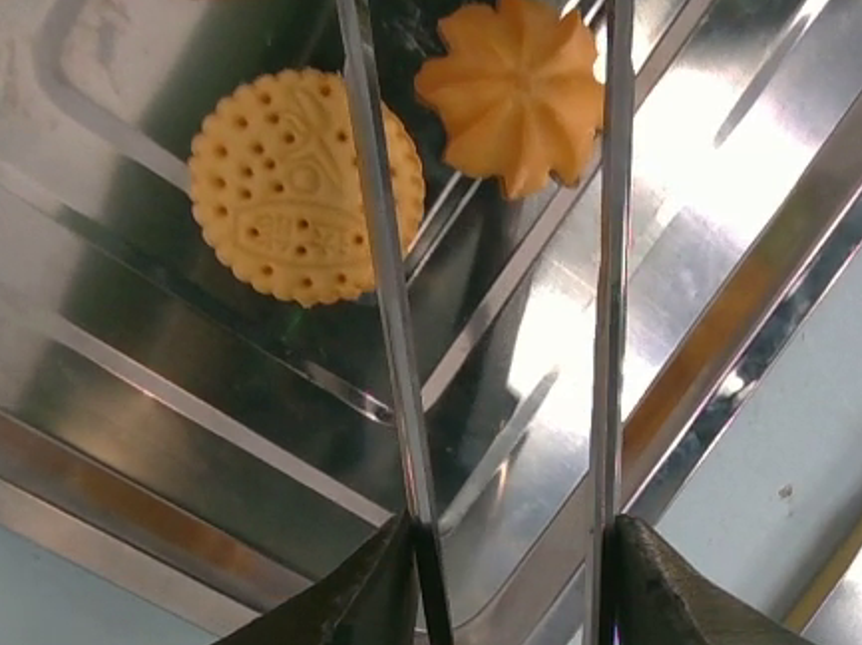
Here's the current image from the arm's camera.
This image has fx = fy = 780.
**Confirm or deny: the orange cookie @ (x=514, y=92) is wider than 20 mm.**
yep

